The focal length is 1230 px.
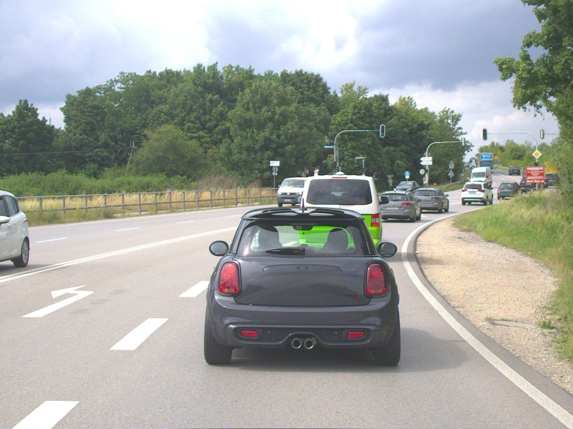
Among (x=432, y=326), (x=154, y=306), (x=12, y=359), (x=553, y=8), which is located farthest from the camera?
(x=553, y=8)

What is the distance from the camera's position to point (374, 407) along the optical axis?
8929 millimetres

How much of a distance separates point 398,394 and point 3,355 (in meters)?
4.08

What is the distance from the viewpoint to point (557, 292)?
2154 centimetres

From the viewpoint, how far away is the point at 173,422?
823 cm

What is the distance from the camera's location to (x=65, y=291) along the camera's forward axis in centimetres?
1847

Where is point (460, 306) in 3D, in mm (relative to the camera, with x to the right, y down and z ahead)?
(2402, 1257, 16963)

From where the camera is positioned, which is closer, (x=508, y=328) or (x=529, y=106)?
(x=508, y=328)

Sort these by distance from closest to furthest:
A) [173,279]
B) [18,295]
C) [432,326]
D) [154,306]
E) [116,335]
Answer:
[116,335]
[432,326]
[154,306]
[18,295]
[173,279]

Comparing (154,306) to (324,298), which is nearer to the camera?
(324,298)

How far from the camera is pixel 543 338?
13.8m

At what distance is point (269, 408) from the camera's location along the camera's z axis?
8.81 meters

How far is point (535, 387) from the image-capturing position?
987 cm

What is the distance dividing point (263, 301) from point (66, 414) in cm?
219

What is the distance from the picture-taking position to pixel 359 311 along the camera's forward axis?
10099 mm

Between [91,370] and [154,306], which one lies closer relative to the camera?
[91,370]

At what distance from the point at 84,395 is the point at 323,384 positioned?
1.95 m

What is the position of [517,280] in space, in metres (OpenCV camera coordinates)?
(4.50, 1.27, 24.04)

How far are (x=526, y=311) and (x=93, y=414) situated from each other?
9867mm

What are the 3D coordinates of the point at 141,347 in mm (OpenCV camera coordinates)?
(-1436, 1318, 12182)

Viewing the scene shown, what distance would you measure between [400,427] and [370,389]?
5.03 ft

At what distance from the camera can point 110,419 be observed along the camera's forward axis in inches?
328

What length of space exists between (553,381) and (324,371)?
76.3 inches
